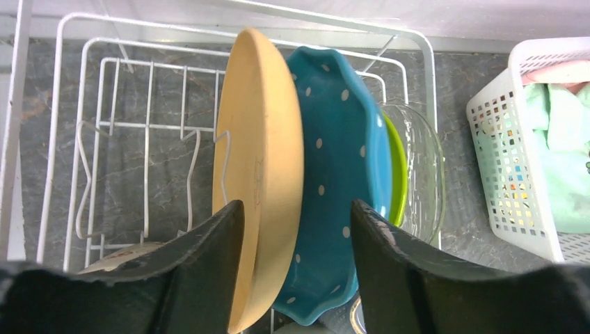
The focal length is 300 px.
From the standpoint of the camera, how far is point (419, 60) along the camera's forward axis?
410 mm

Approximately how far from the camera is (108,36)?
29.9cm

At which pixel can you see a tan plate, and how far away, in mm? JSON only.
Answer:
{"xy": [261, 160], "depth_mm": 129}

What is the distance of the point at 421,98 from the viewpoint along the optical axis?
0.404 metres

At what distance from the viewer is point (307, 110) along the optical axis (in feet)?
0.659

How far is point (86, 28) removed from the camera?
0.965ft

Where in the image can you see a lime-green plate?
(395, 174)

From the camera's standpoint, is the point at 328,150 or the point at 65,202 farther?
the point at 65,202

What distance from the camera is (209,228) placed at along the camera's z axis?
10.3cm

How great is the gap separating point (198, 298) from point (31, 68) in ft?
1.071

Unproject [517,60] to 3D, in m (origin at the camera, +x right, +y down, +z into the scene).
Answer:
(0.232, -0.115, 0.316)

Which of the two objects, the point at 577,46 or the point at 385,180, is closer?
the point at 385,180

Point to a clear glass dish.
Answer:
(423, 167)

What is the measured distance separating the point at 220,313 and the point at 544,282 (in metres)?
0.100

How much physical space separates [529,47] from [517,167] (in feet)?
0.428

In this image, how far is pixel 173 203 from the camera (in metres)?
0.300

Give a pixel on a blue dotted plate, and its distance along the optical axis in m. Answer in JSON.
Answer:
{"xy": [341, 174], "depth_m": 0.168}

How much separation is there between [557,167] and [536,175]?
0.172 m

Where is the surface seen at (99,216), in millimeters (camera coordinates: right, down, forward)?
(-188, 46, 280)

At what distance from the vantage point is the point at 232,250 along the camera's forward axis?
0.412 ft

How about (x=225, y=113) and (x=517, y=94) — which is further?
(x=517, y=94)
